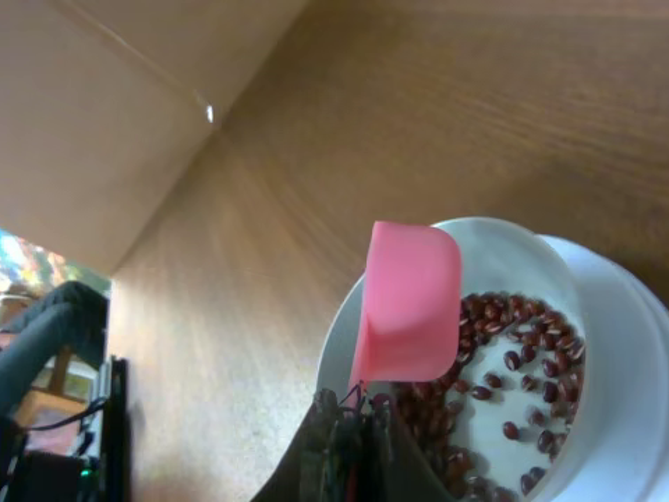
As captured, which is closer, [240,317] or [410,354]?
[410,354]

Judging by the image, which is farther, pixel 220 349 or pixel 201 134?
pixel 201 134

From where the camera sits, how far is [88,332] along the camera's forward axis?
4.907 ft

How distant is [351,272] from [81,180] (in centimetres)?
71.1

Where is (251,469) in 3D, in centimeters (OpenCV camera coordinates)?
(-6.2, 16.6, 34.7)

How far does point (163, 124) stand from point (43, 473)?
0.616m

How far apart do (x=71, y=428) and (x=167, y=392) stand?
0.142 metres

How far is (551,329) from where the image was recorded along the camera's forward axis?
17.8 cm

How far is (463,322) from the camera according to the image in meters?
0.207

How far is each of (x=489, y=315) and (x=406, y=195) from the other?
180 millimetres

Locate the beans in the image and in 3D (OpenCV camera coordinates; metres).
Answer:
[514, 361], at (0.074, 0.046, 0.181)

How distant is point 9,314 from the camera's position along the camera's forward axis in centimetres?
224.3

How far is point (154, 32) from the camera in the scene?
79.9 centimetres

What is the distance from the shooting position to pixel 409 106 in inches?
16.65

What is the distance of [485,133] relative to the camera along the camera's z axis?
0.328 meters

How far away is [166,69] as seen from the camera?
0.829m

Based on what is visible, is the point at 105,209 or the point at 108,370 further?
the point at 105,209

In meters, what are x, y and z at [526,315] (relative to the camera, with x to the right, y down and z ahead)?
(0.082, 0.028, 0.188)
